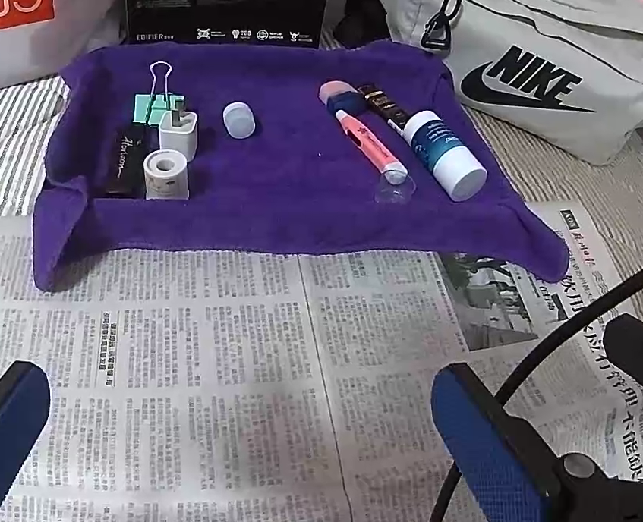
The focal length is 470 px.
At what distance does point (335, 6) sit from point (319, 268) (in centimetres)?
40.4

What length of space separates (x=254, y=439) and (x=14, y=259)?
191 mm

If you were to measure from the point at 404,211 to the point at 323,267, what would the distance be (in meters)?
0.063

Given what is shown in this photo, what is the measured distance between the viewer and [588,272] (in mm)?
341

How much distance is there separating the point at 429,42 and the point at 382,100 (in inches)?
3.14

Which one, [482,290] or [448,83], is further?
[448,83]

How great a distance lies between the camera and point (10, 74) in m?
0.349

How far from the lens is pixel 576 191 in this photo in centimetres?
41.7

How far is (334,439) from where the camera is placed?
0.232 m

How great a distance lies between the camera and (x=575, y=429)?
25.4 cm

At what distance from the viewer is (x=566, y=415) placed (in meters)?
0.259

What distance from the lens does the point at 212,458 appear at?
212 mm

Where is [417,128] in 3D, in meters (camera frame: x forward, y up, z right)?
(0.367, 0.106, 0.081)

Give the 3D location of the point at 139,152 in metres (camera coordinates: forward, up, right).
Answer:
(0.316, 0.079, -0.132)

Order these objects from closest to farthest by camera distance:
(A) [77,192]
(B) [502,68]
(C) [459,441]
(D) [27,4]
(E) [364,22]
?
(C) [459,441] < (A) [77,192] < (D) [27,4] < (B) [502,68] < (E) [364,22]

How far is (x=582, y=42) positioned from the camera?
14.99 inches

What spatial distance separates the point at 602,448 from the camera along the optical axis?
0.250m

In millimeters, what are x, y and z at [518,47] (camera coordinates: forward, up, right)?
(390, 199, 199)

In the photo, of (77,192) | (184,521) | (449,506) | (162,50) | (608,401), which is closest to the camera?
(184,521)

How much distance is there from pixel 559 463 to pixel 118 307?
24.5 centimetres

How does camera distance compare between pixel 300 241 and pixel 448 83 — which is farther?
pixel 448 83

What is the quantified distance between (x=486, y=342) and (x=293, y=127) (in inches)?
8.99

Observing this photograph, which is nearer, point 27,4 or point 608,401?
point 608,401
